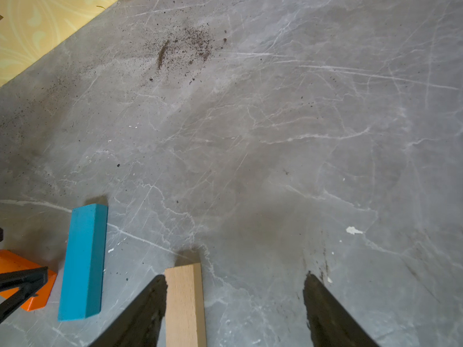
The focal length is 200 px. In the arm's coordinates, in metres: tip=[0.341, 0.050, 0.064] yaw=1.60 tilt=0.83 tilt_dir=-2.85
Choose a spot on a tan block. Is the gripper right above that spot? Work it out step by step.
Tan block: at (184, 301)
Going straight down, the gripper lands at: (253, 272)
Error right in the image: about -0.050 m
Error up in the image: about -0.019 m
Image right, in the arm's axes = (cos(yaw), sin(yaw)) = (cos(1.60), sin(1.60)) = (-0.029, 1.000)
Image up, in the arm's axes = (-sin(yaw), cos(yaw)) = (-1.000, -0.029)
Move = error right * image right + error up * image up = -0.050 * (-0.029, 1.000) + (-0.019) * (-1.000, -0.029) = (0.020, -0.049) m
Target = tip + move = (0.341, 0.050) + (0.020, -0.049) = (0.361, 0.001) m
Length of the move = sqrt(0.020^2 + (-0.049)^2) = 0.053 m
Lined up (within 0.02 m)? 0.053 >= 0.02, so no
